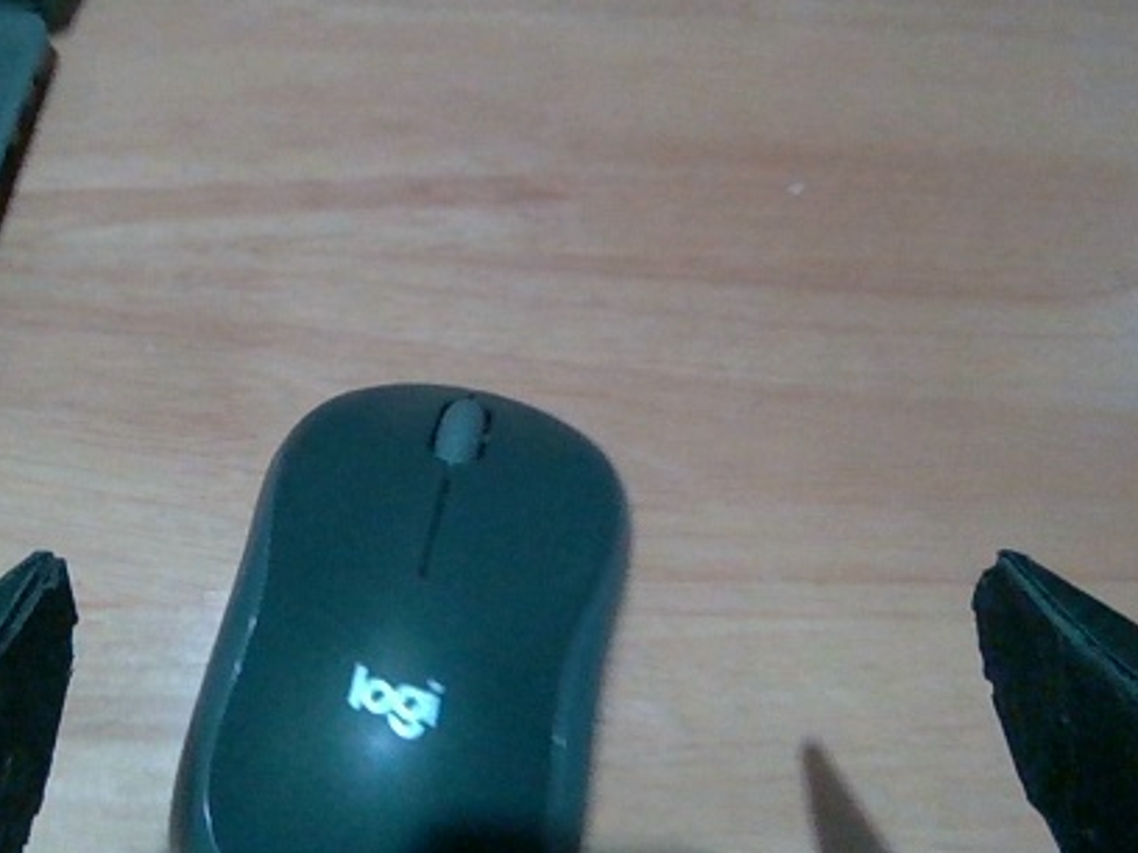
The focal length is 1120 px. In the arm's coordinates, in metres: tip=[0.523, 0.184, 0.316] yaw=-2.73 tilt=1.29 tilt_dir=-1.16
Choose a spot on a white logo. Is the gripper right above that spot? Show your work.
White logo: at (394, 698)
Going straight down, the gripper lands at: (486, 811)
Gap right in the image ≈ -0.011 m
Gap up in the image ≈ 0.012 m
Image right, in the arm's axes = (cos(yaw), sin(yaw)) = (cos(-2.73), sin(-2.73)) = (-0.916, -0.400)
Image up, in the arm's axes = (-sin(yaw), cos(yaw)) = (0.400, -0.916)
Move = gap right × image right + gap up × image up = -0.011 × (-0.916, -0.400) + 0.012 × (0.400, -0.916) = (0.015, -0.007) m
Goal = tip + move = (0.523, 0.184) + (0.015, -0.007) = (0.538, 0.177) m
Distance to move = √(0.015² + (-0.007)²) = 0.017 m
Lined up (within 0.02 m)? 0.017 < 0.02, so yes
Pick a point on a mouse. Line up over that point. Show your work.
Mouse: at (411, 628)
Going straight down, the gripper lands at: (486, 811)
Gap right in the image ≈ -0.009 m
Gap up in the image ≈ 0.021 m
Image right, in the arm's axes = (cos(yaw), sin(yaw)) = (cos(-2.73), sin(-2.73)) = (-0.916, -0.400)
Image up, in the arm's axes = (-sin(yaw), cos(yaw)) = (0.400, -0.916)
Move = gap right × image right + gap up × image up = -0.009 × (-0.916, -0.400) + 0.021 × (0.400, -0.916) = (0.017, -0.016) m
Goal = tip + move = (0.523, 0.184) + (0.017, -0.016) = (0.540, 0.168) m
Distance to move = √(0.017² + (-0.016)²) = 0.023 m
Lined up to begin with (within 0.02 m)? 0.023 ≥ 0.02, so no
